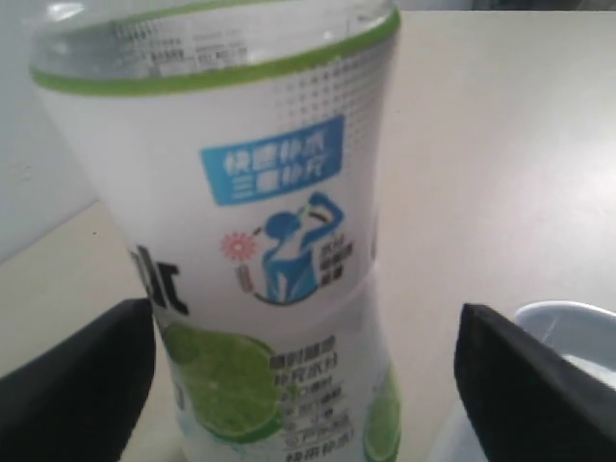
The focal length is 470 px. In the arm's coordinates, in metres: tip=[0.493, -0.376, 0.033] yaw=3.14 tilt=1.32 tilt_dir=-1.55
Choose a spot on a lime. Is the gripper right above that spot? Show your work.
Lime: pixel (229, 383)
Going straight down, the gripper lands: below the image
Offset right in the image ≈ -0.019 m
Offset up in the image ≈ -0.014 m, after correcting for the viewing angle (in raw pixels, the point is above the landing spot)
Image right, in the arm's axes = (cos(yaw), sin(yaw)) = (cos(3.14), sin(3.14)) = (-1.000, 0.002)
Image up, in the arm's axes = (-sin(yaw), cos(yaw)) = (-0.002, -1.000)
Move = offset right × image right + offset up × image up = -0.019 × (-1.000, 0.002) + (-0.014) × (-0.002, -1.000) = (0.019, 0.014) m
Goal = tip + move = (0.493, -0.376) + (0.019, 0.014) = (0.512, -0.362) m
Distance to move = √(0.019² + 0.014²) = 0.024 m
Lined up (within 0.02 m)? 0.024 ≥ 0.02, so no
